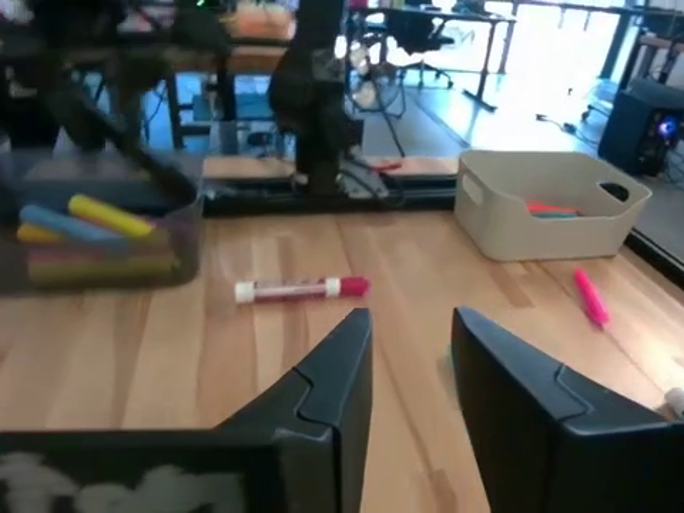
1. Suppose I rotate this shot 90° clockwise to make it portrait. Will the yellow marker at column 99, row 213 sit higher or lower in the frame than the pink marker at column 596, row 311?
higher
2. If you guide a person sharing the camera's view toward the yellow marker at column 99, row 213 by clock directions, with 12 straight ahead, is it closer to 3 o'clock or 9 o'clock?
9 o'clock
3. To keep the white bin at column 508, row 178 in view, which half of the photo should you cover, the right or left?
left
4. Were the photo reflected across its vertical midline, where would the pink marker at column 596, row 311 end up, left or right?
left
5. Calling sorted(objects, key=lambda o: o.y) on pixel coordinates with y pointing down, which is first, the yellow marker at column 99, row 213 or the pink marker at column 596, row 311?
the yellow marker
